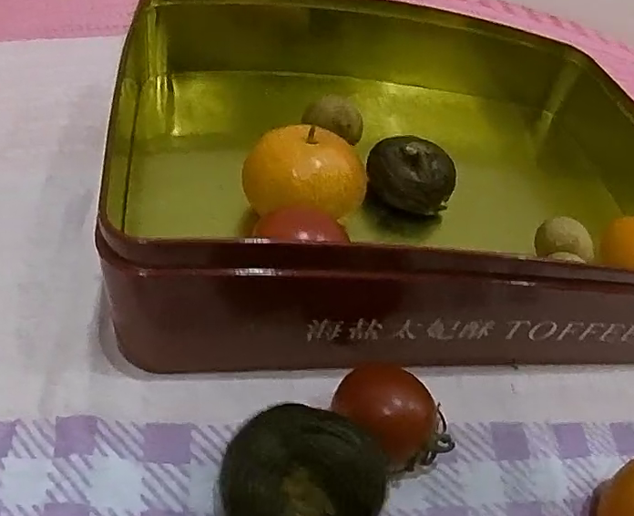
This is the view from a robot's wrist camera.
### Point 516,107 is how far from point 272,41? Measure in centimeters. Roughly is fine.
14

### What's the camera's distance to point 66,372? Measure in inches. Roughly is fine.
6

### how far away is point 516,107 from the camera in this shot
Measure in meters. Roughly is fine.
0.31

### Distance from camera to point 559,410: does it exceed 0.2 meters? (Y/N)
N

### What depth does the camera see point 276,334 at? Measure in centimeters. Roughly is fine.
15

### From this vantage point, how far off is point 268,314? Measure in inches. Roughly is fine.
6

